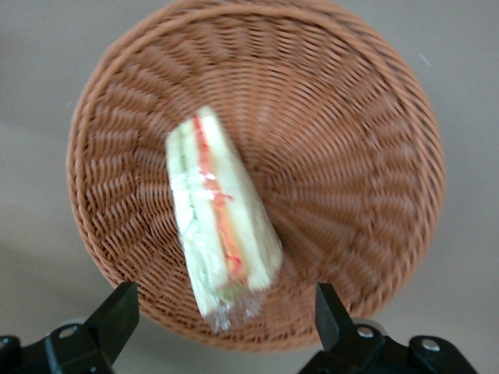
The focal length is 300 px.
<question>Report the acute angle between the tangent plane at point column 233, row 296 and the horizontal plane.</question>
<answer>17°</answer>
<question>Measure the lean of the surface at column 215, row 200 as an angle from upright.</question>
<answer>49°</answer>
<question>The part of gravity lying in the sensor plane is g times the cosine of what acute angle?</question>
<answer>75°</answer>
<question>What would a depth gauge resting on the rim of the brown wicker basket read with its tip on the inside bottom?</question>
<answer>4.5cm</answer>
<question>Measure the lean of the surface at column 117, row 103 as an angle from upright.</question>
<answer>29°</answer>
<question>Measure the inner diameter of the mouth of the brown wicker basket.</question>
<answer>27.5cm</answer>
